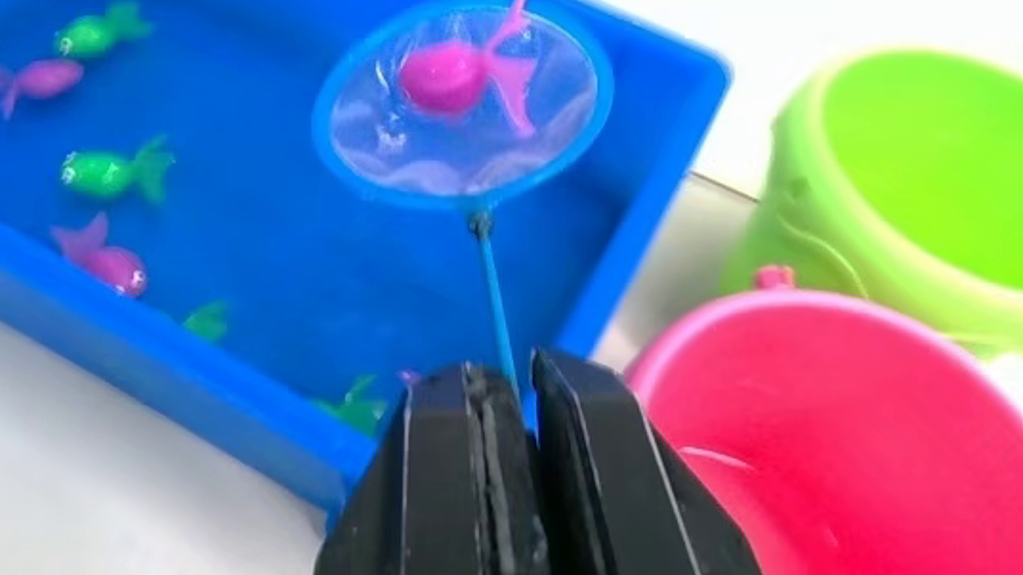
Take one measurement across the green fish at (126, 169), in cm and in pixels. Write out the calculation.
True size ≈ 3.6 cm
Edge pixels: (62, 169), (167, 169)
Size in the image = 167 - 62 = 105 px
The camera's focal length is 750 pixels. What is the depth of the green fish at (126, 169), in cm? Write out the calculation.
Depth = focal length × true size / size in the image = 750 × 3.6 / 105 = 25.7 cm
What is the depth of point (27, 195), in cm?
27.0
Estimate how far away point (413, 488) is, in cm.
6.4
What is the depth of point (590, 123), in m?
0.17
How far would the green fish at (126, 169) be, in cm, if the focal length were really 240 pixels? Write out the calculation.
Depth = focal length × true size / size in the image = 240 × 3.6 / 105 = 8.2 cm
